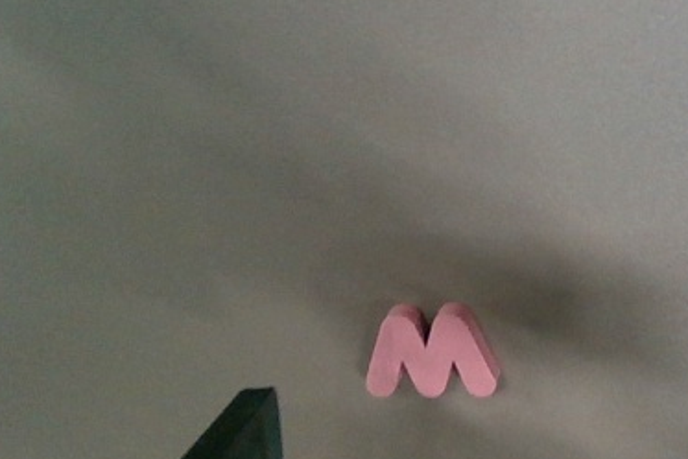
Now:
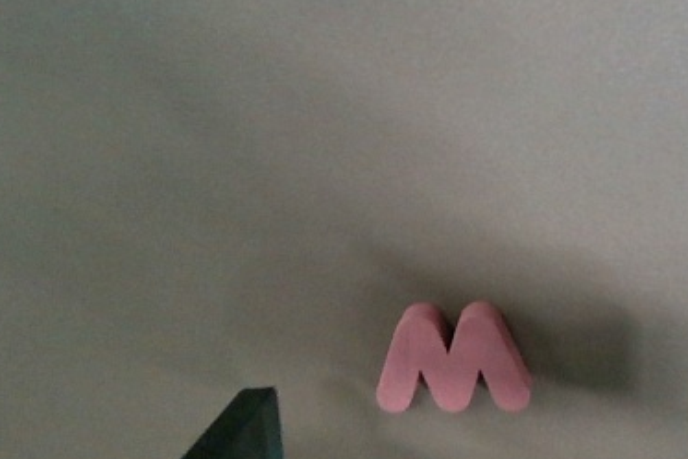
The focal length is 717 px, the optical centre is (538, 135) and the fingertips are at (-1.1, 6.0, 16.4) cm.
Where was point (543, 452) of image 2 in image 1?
[512, 430]
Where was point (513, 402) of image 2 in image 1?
[482, 389]
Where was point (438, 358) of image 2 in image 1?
[417, 351]
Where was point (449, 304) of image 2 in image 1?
[427, 304]
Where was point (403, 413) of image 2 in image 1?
[387, 397]
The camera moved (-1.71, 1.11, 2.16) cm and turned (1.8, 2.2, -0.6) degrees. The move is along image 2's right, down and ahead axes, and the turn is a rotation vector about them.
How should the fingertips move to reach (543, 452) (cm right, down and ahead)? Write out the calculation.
In image 1: (512, 430)
Lens distortion: small
Corrected for the turn = (512, 430) rotated by (-1.8, -2.2, 0.6) degrees = (481, 457)
Parallax in x = 481 − 543 = -62 px
Pixels from centre = 481 − 538 = -57 px
Depth = (focal length × move right − pixels from centre × move ahead) ÷ parallax = (717 × (-1.71) − (-57) × 2.16) ÷ (-62) = (-1226.07 − (-123.12)) ÷ (-62) = -1102.95 ÷ (-62) = 17.8 cm
Right of the camera = (x − centre x) × depth ÷ focal length = (543 − 538) × 17.8 ÷ 717 = 0.1 cm
Down from the camera = (y − centre y) × depth ÷ focal length = (452 − 135) × 17.8 ÷ 717 = 7.9 cm
From the fingertips = (right, down, depth) − fingertips = (0.1, 7.9, 17.8) − (-1.1, 6.0, 16.4) = (1.2, 1.9, 1.4) cm
Between the fingers? no
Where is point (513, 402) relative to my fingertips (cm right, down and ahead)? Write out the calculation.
In image 1: (482, 389)
Lens distortion: small
Corrected for the turn = (482, 389) rotated by (-1.8, -2.2, 0.6) degrees = (451, 415)
Parallax in x = 451 − 513 = -62 px
Pixels from centre = 451 − 538 = -87 px
Depth = (focal length × move right − pixels from centre × move ahead) ÷ parallax = (717 × (-1.71) − (-87) × 2.16) ÷ (-62) = (-1226.07 − (-187.92)) ÷ (-62) = -1038.15 ÷ (-62) = 16.7 cm
Right of the camera = (x − centre x) × depth ÷ focal length = (513 − 538) × 16.7 ÷ 717 = -0.6 cm
Down from the camera = (y − centre y) × depth ÷ focal length = (402 − 135) × 16.7 ÷ 717 = 6.2 cm
From the fingertips = (right, down, depth) − fingertips = (-0.6, 6.2, 16.7) − (-1.1, 6.0, 16.4) = (0.5, 0.2, 0.3) cm
Between the fingers? yes
